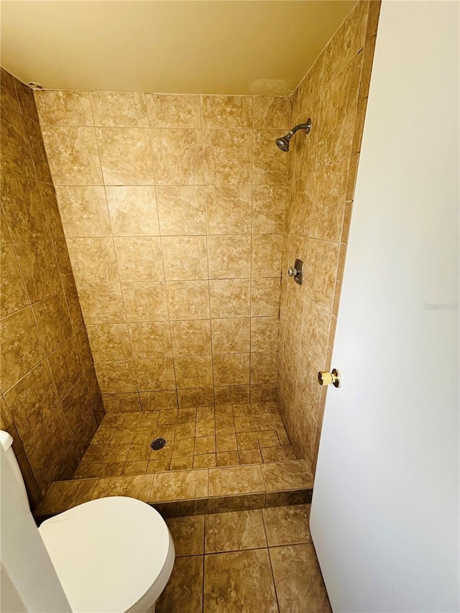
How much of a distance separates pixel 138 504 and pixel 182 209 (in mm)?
1541

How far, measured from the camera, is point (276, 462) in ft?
4.67

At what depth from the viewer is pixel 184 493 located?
129 centimetres

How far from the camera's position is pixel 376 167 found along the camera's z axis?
550 mm

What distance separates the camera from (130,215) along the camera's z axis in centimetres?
150

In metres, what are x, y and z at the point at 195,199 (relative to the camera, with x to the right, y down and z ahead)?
(-0.21, -0.67, 1.50)

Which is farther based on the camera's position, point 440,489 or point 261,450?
point 261,450

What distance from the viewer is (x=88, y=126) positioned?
4.40 feet

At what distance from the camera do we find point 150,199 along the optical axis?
1.48m

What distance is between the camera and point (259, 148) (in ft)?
4.76

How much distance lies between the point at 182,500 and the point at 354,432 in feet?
3.51

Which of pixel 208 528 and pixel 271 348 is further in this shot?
pixel 271 348

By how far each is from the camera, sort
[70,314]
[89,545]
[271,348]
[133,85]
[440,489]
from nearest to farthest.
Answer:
[440,489]
[89,545]
[133,85]
[70,314]
[271,348]

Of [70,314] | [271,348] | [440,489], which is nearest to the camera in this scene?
[440,489]

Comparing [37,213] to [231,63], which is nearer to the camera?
[231,63]

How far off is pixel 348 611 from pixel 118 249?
1.93 metres

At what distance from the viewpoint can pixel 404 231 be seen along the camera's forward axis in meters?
0.47

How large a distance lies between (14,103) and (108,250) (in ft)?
2.55

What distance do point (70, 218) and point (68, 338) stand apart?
0.75 m

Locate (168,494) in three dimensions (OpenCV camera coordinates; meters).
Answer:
(-0.33, 1.00, 1.28)

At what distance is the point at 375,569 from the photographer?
62 centimetres

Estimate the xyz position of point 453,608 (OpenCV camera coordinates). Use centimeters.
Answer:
(38, 51, 40)

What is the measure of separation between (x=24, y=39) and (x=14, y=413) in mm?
1541
